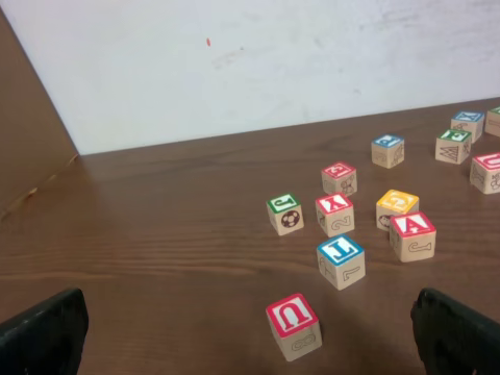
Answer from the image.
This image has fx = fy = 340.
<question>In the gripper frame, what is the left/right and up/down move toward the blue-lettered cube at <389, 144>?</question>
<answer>Right 17.6 cm / down 6.4 cm.</answer>
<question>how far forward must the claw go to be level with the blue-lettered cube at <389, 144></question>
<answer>33.2 cm.</answer>
